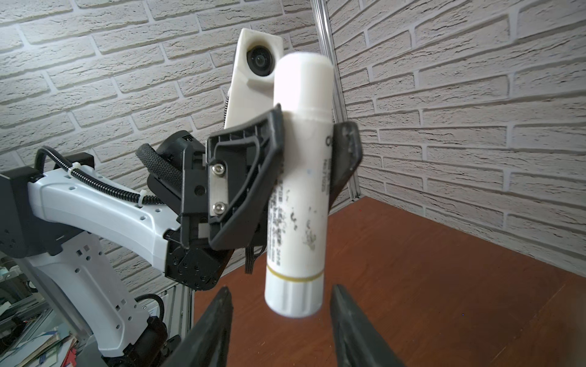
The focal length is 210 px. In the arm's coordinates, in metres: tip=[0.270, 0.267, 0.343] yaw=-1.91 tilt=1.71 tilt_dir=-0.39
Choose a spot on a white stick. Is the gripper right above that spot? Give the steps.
White stick: at (294, 238)
Where the gripper would land: (278, 296)
Gap right in the picture ≈ 0.018 m
Gap up in the picture ≈ -0.008 m, ignoring height (the point only appears above the landing spot because of the viewpoint)
Picture right, in the arm's axes = (cos(yaw), sin(yaw)) = (cos(-1.91), sin(-1.91)) = (-0.333, -0.943)
Picture up, in the arm's axes = (-sin(yaw), cos(yaw)) = (0.943, -0.333)
Move = gap right * picture right + gap up * picture up = 0.018 * (-0.333, -0.943) + (-0.008) * (0.943, -0.333) = (-0.014, -0.014) m
New position = tip + move = (0.270, 0.267) + (-0.014, -0.014) = (0.256, 0.253) m
Distance to move = sqrt((-0.014)^2 + (-0.014)^2) = 0.01980 m
Lined up (within 0.02 m)? 0.01980 < 0.02, so yes
